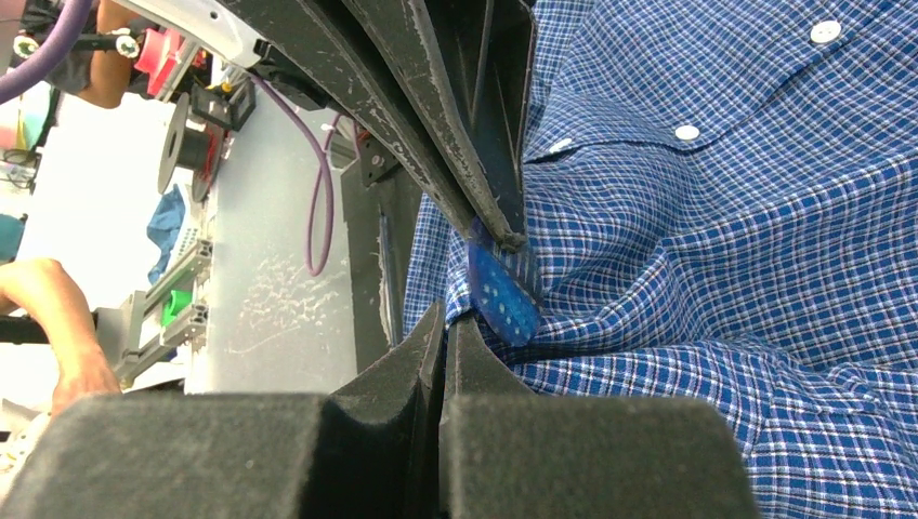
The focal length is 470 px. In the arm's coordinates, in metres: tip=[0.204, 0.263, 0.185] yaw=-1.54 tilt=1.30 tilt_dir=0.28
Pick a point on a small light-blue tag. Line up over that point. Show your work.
Small light-blue tag: pixel (503, 302)
Where the gripper would land: (654, 362)
Error right in the picture: about 0.019 m (measured in the arm's xy plane; from this camera angle, the point appears left of the landing spot)
Error up in the picture: about 0.002 m
Picture right, in the arm's axes = (cos(yaw), sin(yaw)) = (cos(-1.54), sin(-1.54)) = (0.031, -1.000)
Picture up, in the arm's axes = (-sin(yaw), cos(yaw)) = (1.000, 0.031)
Move = error right * picture right + error up * picture up = 0.019 * (0.031, -1.000) + 0.002 * (1.000, 0.031) = (0.003, -0.019) m
Target = tip + move = (0.204, 0.263) + (0.003, -0.019) = (0.207, 0.244) m
Distance to move = sqrt(0.003^2 + (-0.019)^2) = 0.019 m
Already lined up (within 0.02 m)? 0.019 < 0.02, so yes
